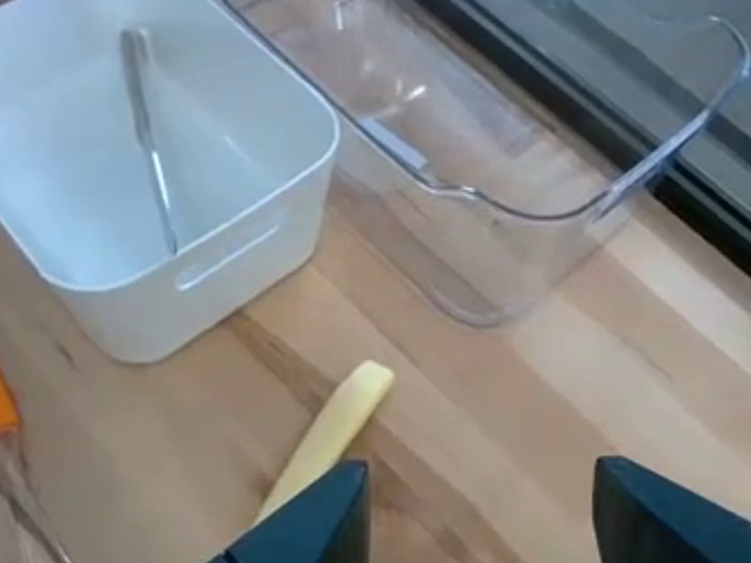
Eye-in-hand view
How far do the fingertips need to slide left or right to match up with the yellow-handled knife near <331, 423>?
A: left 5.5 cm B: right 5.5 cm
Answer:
A
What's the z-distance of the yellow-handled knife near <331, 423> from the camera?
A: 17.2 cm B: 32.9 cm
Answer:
B
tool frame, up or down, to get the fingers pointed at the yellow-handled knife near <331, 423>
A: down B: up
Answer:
A
